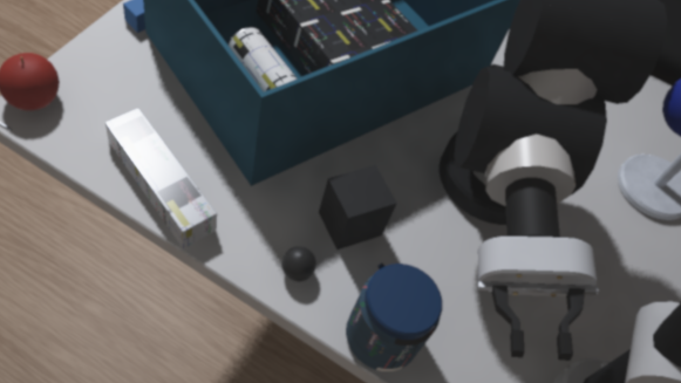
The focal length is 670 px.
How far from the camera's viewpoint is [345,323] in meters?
0.76

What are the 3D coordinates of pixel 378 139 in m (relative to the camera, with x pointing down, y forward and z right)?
(-0.070, 0.912, 0.050)

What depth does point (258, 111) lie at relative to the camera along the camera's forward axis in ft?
2.36

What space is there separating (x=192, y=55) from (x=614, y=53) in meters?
0.48

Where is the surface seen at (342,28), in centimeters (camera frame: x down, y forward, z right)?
(-22.4, 91.6, 0.2)

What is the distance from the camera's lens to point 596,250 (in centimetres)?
87.5

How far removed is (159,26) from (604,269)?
65.2 cm

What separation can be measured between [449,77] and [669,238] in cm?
35.4

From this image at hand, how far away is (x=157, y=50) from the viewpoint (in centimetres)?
93.1

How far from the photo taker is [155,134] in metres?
0.80

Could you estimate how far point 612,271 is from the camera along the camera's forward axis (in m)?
0.86

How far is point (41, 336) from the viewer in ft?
4.91

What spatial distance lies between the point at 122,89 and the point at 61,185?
3.099 ft

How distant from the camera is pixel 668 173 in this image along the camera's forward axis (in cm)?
90.9
